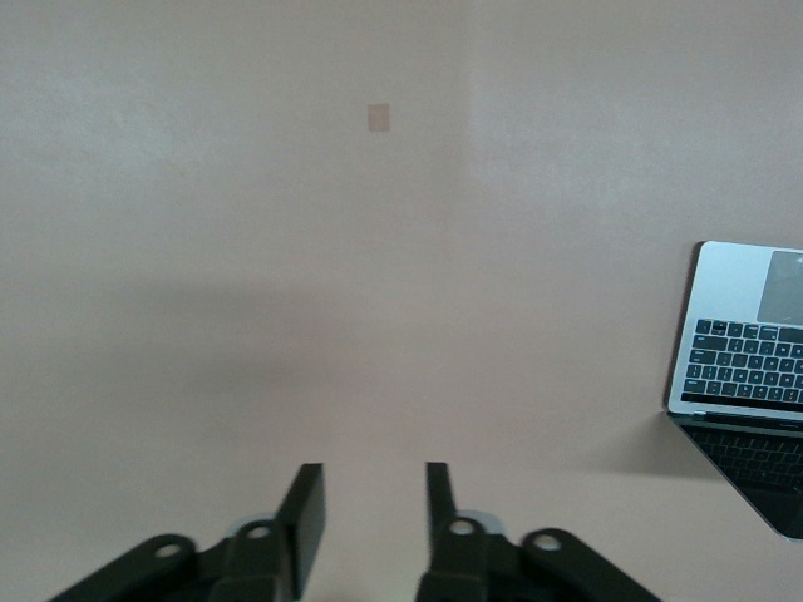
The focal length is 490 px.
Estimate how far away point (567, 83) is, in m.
0.53
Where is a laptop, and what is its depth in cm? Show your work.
Location: (734, 400)
Edges: (735, 243), (735, 485)
Apparent span = 485 - 243 = 242 px
True span ≈ 26.8 cm
Distance from the camera = focal length · true span / apparent span = 490 · 26.8 / 242 = 54.3 cm
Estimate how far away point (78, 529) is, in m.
0.64
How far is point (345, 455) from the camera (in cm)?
61.6
